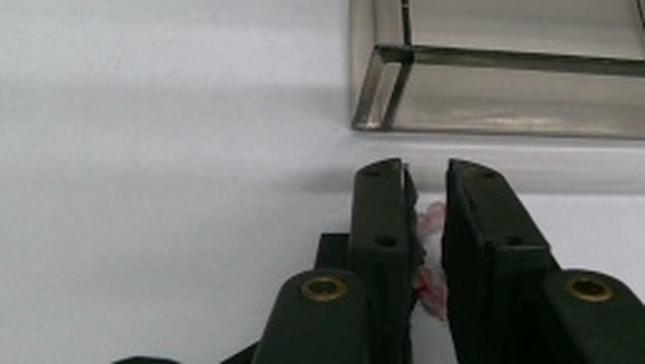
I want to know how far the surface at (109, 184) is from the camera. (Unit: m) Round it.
about 0.11 metres
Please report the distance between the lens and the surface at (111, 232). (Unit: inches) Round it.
about 4 inches
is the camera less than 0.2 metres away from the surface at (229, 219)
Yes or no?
yes
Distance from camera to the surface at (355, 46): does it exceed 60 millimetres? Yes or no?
yes
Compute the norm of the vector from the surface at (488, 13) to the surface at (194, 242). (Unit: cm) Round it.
about 9 centimetres
